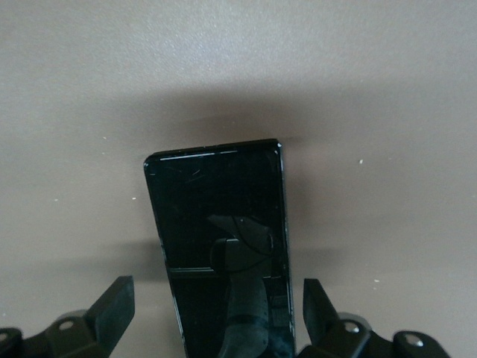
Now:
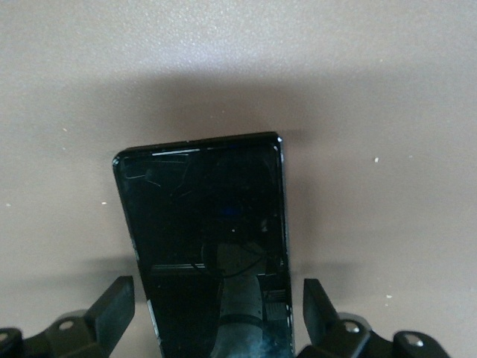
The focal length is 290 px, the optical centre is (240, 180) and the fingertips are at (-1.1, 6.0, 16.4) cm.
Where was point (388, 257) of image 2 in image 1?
[375, 245]
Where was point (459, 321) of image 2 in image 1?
[440, 303]
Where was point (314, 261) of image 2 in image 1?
[310, 248]
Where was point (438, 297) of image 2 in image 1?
[422, 281]
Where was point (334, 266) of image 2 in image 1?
[327, 253]
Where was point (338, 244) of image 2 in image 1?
[331, 233]
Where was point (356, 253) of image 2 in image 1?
[347, 241]
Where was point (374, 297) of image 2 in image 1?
[363, 282]
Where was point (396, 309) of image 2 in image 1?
[384, 292]
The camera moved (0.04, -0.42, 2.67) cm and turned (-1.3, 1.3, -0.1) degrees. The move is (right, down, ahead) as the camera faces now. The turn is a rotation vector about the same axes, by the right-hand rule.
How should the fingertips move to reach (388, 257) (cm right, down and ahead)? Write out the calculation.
Match in image 1: (375, 245)
Lens distortion: small
Corrected for the turn = (375, 245) rotated by (1.3, -1.3, 0.1) degrees = (366, 238)
Shift in x = 366 - 388 = -22 px
Pixels from centre = 366 - 240 = 126 px
Depth = (focal length · move right - pixels from centre · move ahead) / shift = (290 · 0.04 - 126 · 2.67) / (-22) = (11.6 - 336.42) / (-22) = -324.82 / (-22) = 14.8 cm
Right of the camera = (x - centre x) · depth / focal length = (388 - 240) · 14.8 / 290 = 7.6 cm
Down from the camera = (y - centre y) · depth / focal length = (257 - 180) · 14.8 / 290 = 3.9 cm
From the fingertips = (right, down, depth) - fingertips = (7.6, 3.9, 14.8) - (-1.1, 6.0, 16.4) = (8.7, -2.1, -1.6) cm
Between the fingers? no
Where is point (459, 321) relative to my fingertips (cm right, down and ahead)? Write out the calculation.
Match in image 1: (440, 303)
Lens distortion: small
Corrected for the turn = (440, 303) rotated by (1.3, -1.3, 0.1) degrees = (428, 294)
Shift in x = 428 - 459 = -31 px
Pixels from centre = 428 - 240 = 188 px
Depth = (focal length · move right - pixels from centre · move ahead) / shift = (290 · 0.04 - 188 · 2.67) / (-31) = (11.6 - 501.96) / (-31) = -490.36 / (-31) = 15.8 cm
Right of the camera ≈ 12.1 cm
Down from the camera ≈ 7.8 cm
From the fingertips = (right, down, depth) - fingertips = (12.1, 7.8, 15.8) - (-1.1, 6.0, 16.4) = (13.2, 1.8, -0.6) cm
Between the fingers? no
